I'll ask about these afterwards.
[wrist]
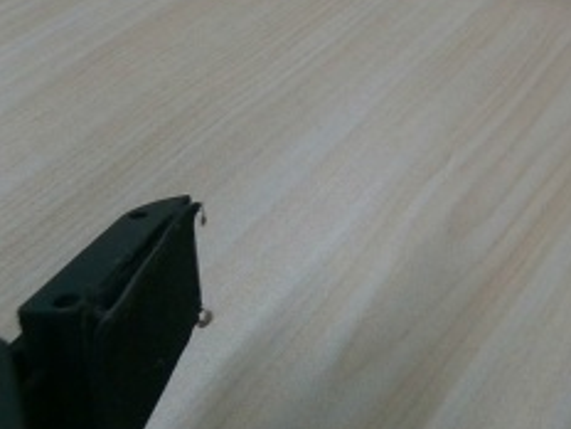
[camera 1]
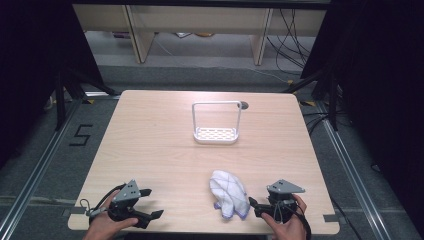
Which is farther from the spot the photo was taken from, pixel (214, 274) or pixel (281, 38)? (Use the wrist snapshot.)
Pixel (281, 38)

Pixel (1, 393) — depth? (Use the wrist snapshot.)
6.0 cm

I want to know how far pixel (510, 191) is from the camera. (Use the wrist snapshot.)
15.3 cm

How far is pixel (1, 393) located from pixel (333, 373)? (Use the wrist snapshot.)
8.1 cm

